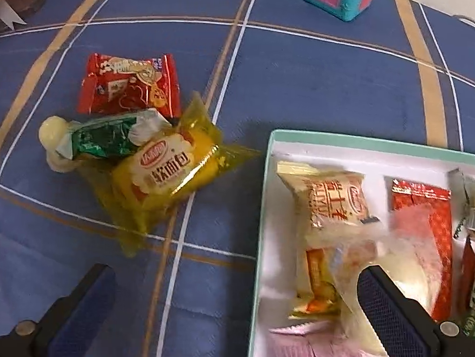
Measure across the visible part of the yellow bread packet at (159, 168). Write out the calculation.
Physical size: about 9.3 cm
Edges: (107, 210), (214, 125)
Size in pixels = sqrt((214 - 107)^2 + (210 - 125)^2) = 137 px
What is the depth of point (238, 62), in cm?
25.0
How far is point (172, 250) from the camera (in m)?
0.193
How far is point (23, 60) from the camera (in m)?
0.280
